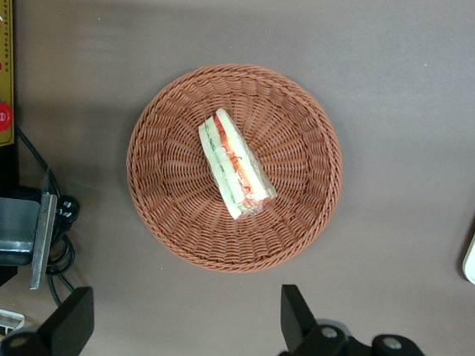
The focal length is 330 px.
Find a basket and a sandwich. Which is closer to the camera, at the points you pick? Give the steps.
Basket: at (155, 164), depth ≈ 48.7 cm
Sandwich: at (235, 164), depth ≈ 39.7 cm
Comparison: 39.7 < 48.7
Answer: sandwich
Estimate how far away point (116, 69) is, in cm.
48.5
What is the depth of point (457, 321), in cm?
52.5
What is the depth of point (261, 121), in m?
0.468
